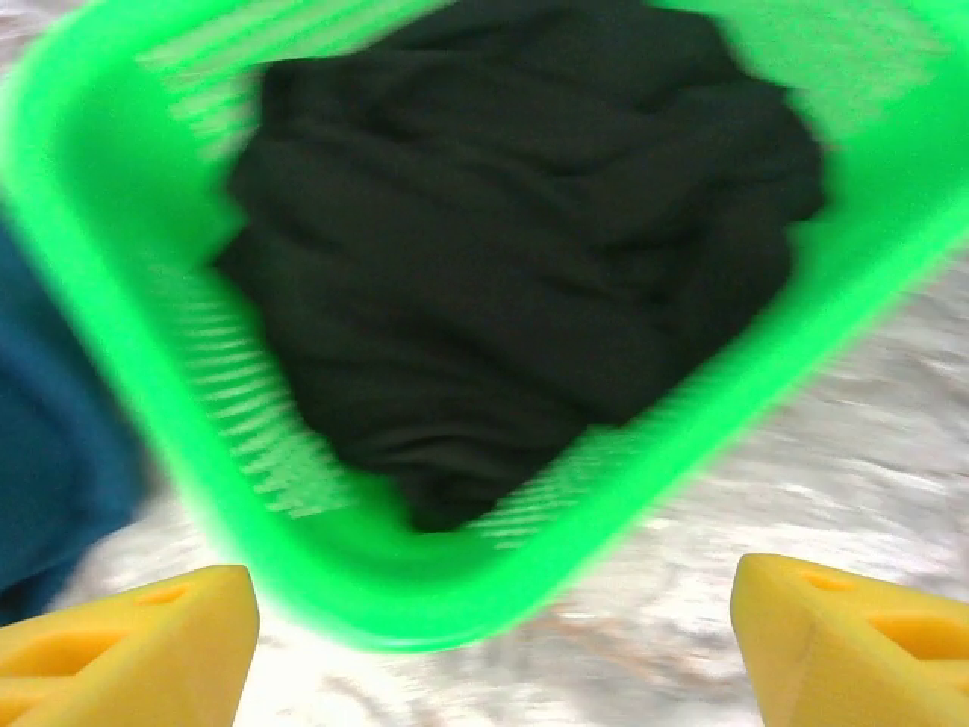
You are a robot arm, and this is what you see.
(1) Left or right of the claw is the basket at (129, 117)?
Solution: left
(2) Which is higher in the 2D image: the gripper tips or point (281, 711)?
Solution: the gripper tips
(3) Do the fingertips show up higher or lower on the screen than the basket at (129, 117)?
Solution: lower
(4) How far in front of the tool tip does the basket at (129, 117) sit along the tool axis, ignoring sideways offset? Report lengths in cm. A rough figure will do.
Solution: 18
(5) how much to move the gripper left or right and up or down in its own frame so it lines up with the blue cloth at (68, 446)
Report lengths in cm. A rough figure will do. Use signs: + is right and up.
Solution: [-17, -6]
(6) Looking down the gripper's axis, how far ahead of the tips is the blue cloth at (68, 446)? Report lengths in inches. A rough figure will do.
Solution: 5
